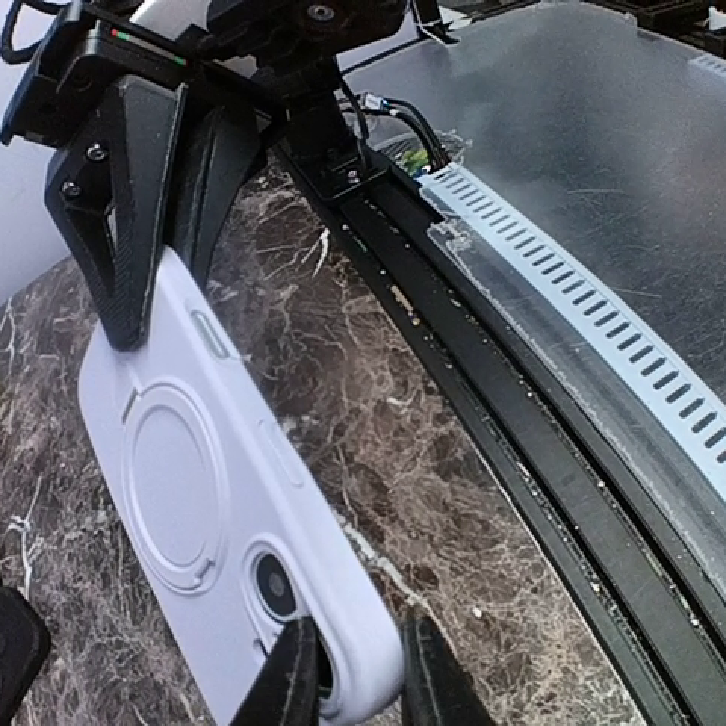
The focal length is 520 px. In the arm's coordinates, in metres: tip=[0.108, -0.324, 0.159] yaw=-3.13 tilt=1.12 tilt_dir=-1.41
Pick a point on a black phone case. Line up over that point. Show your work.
Black phone case: pixel (9, 643)
Going straight down, the gripper lands at: (361, 639)
Error right in the picture ≈ -0.300 m
Error up in the picture ≈ 0.005 m
Picture right, in the arm's axes = (cos(yaw), sin(yaw)) = (cos(-3.13), sin(-3.13)) = (-1.000, -0.012)
Picture up, in the arm's axes = (-sin(yaw), cos(yaw)) = (0.012, -1.000)
Move = error right × picture right + error up × picture up = -0.300 × (-1.000, -0.012) + 0.005 × (0.012, -1.000) = (0.300, -0.001) m
Target = tip + move = (0.108, -0.324) + (0.300, -0.001) = (0.408, -0.325) m
Length of the move = √(0.300² + (-0.001)²) = 0.300 m
Lined up before the move (within 0.02 m)? 0.300 ≥ 0.02, so no
